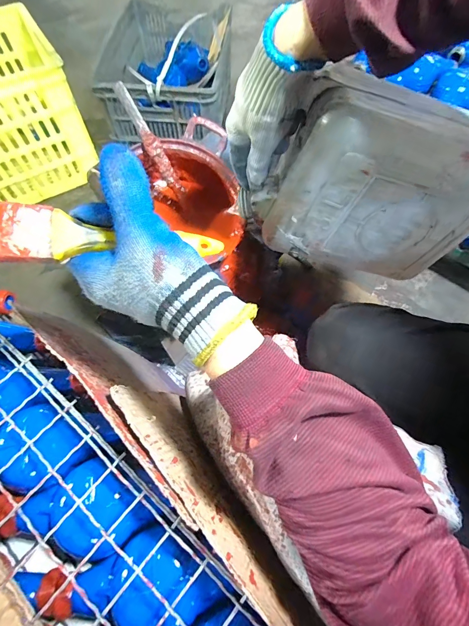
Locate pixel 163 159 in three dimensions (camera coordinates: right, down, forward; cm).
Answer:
(-10.6, -22.7, 46.7)

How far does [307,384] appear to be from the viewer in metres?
0.208

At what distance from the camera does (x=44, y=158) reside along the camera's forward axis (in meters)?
0.863

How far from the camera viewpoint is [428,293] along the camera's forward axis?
0.819m

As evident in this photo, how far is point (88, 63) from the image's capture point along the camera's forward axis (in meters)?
1.279

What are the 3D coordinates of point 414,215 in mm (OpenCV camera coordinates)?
(203, -109, 353)

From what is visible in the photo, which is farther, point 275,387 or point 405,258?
point 405,258

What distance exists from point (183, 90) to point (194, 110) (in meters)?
0.053

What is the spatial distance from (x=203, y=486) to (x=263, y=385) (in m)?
0.138

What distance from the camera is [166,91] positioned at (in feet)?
2.484

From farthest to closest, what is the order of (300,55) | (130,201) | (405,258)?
(405,258), (300,55), (130,201)

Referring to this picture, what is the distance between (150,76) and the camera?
0.996 metres

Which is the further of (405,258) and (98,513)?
(405,258)

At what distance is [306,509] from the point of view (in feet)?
0.629

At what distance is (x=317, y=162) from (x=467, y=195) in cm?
16.6

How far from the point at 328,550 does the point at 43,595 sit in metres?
0.265

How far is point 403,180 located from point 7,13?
1134 millimetres

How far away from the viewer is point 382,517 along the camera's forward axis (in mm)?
187

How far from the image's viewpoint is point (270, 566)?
0.840ft

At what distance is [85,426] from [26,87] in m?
0.835

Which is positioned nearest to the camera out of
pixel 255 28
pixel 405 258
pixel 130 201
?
pixel 130 201

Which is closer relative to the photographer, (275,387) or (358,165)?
(275,387)

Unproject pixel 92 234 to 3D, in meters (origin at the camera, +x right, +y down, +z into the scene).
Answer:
(-0.093, -0.052, 0.207)
